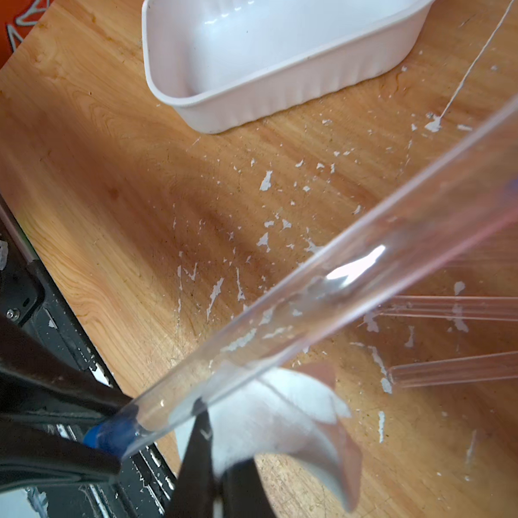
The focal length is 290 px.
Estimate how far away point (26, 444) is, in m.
0.089
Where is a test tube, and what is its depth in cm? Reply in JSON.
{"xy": [510, 362], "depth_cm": 19.0}
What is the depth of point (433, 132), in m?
0.237
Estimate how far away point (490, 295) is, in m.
0.201
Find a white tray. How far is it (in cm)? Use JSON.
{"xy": [237, 58], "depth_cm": 31.5}
